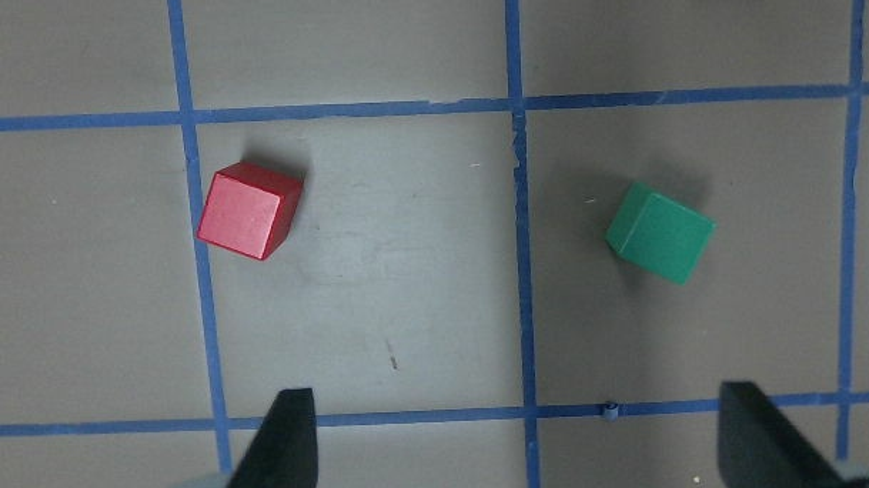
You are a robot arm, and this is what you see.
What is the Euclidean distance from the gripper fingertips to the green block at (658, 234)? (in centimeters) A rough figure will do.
30
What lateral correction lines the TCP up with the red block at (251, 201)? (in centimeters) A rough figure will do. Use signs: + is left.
+15
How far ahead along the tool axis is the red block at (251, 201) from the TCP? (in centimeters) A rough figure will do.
28
